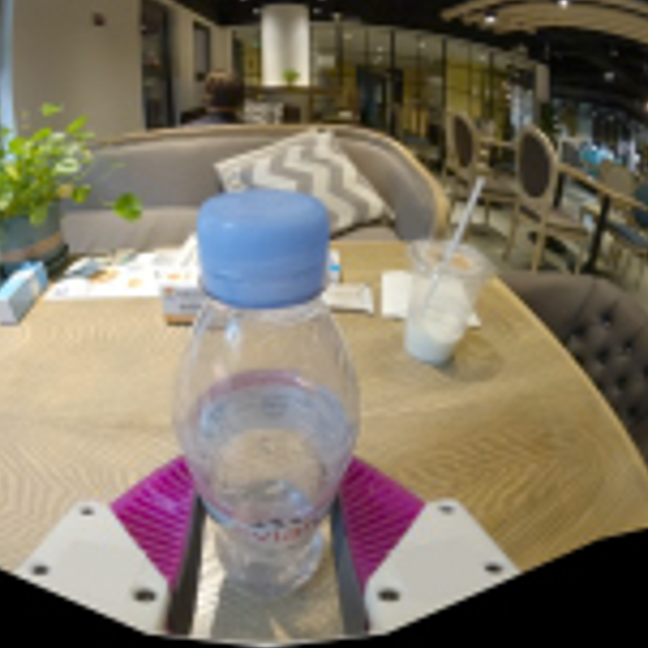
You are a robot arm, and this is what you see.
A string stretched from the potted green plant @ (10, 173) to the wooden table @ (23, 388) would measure 32 centimeters.
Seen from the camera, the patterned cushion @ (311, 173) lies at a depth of 120 centimeters.
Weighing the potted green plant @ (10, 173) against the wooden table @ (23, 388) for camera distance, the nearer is the wooden table.
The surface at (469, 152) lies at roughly 247 centimeters from the camera.
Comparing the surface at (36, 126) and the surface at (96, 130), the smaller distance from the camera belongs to the surface at (36, 126).
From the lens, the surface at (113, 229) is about 116 centimeters away.
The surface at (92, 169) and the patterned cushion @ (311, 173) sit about 93 centimeters from each other.
